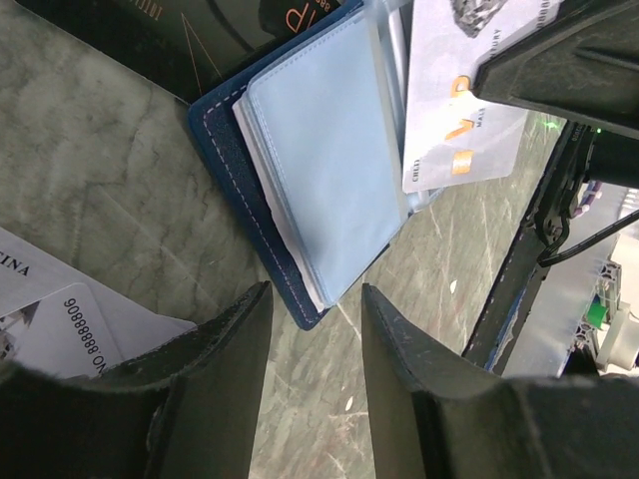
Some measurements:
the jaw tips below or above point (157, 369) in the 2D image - above
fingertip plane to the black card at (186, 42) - 2.7 cm
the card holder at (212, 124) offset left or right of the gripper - left 2.7 cm
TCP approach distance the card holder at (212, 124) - 1.6 cm
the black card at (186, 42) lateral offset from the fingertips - left 3.2 cm
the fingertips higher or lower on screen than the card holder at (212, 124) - lower
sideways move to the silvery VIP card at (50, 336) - left 6.3 cm
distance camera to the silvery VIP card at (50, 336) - 10.5 cm
